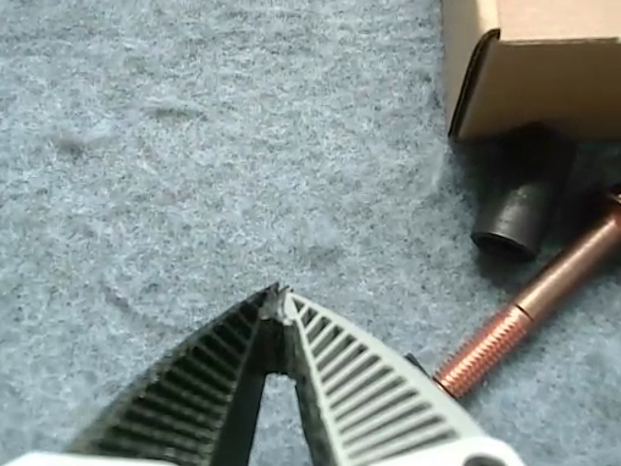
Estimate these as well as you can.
Camera-to-spot at pixel (538, 118) range?
About 6.0 inches from the camera.
Give the 3D distance separating the spot at pixel (366, 250) and the spot at pixel (400, 371).
I get 2.5 inches.
Note to self: check how much farther the spot at pixel (366, 26) is from the camera than the spot at pixel (400, 371).
Roughly 3.2 inches farther from the camera.
What is the distance between the camera and the spot at pixel (619, 297)?
Maybe 5.9 inches.
What's the camera depth reading for the spot at pixel (428, 214)?
Around 6.3 inches.
Depth reading at the spot at pixel (366, 250)?
Approximately 6.3 inches.
